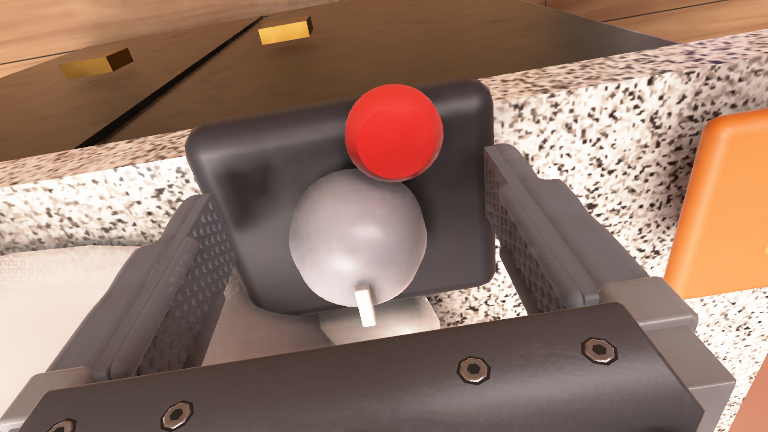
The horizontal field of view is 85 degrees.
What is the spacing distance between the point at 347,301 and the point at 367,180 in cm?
4.5

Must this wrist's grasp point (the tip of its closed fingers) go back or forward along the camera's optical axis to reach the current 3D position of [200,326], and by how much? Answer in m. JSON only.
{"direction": "back", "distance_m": 0.031}

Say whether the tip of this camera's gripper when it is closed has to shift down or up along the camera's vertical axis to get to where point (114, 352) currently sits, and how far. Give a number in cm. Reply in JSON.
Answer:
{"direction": "down", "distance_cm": 3.3}

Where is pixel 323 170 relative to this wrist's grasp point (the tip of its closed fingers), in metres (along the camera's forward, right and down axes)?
(0.007, -0.012, -0.013)

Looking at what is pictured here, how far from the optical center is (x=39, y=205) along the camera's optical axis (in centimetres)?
19.9

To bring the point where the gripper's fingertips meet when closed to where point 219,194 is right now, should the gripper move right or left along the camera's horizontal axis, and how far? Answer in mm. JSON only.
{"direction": "left", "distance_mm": 53}

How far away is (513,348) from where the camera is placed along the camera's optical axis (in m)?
0.062

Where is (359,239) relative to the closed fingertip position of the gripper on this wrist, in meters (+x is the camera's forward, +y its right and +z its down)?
(-0.011, 0.003, 0.012)

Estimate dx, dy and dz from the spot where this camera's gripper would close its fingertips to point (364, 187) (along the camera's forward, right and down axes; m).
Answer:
(-0.003, 0.004, -0.006)

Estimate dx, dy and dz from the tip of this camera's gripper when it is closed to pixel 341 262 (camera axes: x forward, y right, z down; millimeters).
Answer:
(-8, -4, 21)

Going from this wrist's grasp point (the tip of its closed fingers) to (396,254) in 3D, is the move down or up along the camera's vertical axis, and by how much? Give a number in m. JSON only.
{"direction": "down", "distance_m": 0.018}

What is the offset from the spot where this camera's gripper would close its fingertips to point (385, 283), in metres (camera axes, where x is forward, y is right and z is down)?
(-0.002, 0.011, 0.029)

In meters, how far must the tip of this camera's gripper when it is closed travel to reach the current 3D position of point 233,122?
0.054

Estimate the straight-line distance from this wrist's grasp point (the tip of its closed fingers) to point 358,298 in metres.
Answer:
0.034

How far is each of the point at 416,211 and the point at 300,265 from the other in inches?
1.85

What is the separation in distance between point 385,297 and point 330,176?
50mm

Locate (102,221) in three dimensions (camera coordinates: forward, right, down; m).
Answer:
(0.206, -0.138, 0.003)

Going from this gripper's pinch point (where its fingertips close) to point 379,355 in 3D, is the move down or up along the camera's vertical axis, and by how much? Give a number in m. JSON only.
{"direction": "down", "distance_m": 0.026}

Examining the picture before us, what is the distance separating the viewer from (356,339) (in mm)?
201

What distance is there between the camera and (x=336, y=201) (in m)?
0.147
